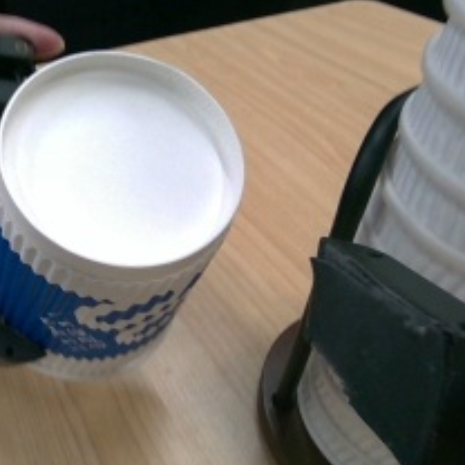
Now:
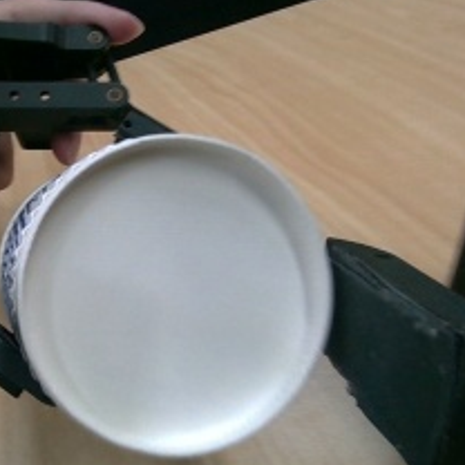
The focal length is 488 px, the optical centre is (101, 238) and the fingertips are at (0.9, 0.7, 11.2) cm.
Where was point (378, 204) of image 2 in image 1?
[250, 234]
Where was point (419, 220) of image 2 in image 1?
[281, 249]
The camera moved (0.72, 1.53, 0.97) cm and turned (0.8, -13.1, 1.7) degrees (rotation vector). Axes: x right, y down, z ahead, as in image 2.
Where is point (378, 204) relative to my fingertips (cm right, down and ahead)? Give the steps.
Match in image 1: (250, 234)
Lens distortion: small
Without the rotation = (250, 234) rotated by (-0.8, 13.1, -1.7) degrees = (383, 234)
Parallax in y = 234 − 204 = 30 px
Pixels from centre = 234 − 238 = -4 px
Depth = (focal length × move down − pixels from centre × move ahead) ÷ parallax = (488 × 1.53 − (-4) × 0.97) ÷ 30 = (746.64 − (-3.88)) ÷ 30 = 750.52 ÷ 30 = 25.0 cm
Right of the camera = (x − centre x) × depth ÷ focal length = (378 − 101) × 25.0 ÷ 488 = 14.2 cm
Down from the camera = (y − centre y) × depth ÷ focal length = (204 − 238) × 25.0 ÷ 488 = -1.7 cm
From the fingertips = (right, down, depth) − fingertips = (14.2, -1.7, 25.0) − (0.9, 0.7, 11.2) = (13.3, -2.4, 13.8) cm
Is that point where the fingertips would close? no
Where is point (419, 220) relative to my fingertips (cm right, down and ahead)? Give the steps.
Match in image 1: (281, 249)
Lens distortion: small
Without the rotation = (281, 249) rotated by (-0.8, 13.1, -1.7) degrees = (423, 250)
Parallax in y = 250 − 220 = 30 px
Pixels from centre = 250 − 238 = 12 px
Depth = (focal length × move down − pixels from centre × move ahead) ÷ parallax = (488 × 1.53 − 12 × 0.97) ÷ 30 = (746.64 − 11.64) ÷ 30 = 735 ÷ 30 = 24.5 cm
Right of the camera = (x − centre x) × depth ÷ focal length = (419 − 101) × 24.5 ÷ 488 = 16.0 cm
Down from the camera = (y − centre y) × depth ÷ focal length = (220 − 238) × 24.5 ÷ 488 = -0.9 cm
From the fingertips = (right, down, depth) − fingertips = (16.0, -0.9, 24.5) − (0.9, 0.7, 11.2) = (15.1, -1.6, 13.3) cm
Is that point where the fingertips would close? no
